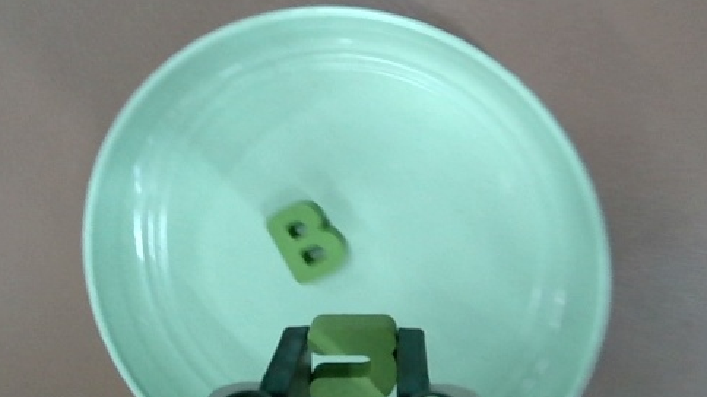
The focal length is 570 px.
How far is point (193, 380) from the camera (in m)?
0.245
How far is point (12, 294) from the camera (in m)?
0.261
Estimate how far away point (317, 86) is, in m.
0.219
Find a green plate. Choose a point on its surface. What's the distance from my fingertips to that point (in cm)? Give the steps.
Where the fingertips would meet: at (351, 382), depth ≈ 16.4 cm
Green plate: at (364, 114), depth ≈ 22.0 cm
Ahead = object depth − fingertip depth = 22.0 − 16.4 = 5.6 cm
Right of the fingertips ≈ 0.1 cm
Down from the fingertips ≈ -8.3 cm
Distance = √(ahead² + right² + down²) = √(5.6² + 0.1² + (-8.3)²) = 10.0 cm
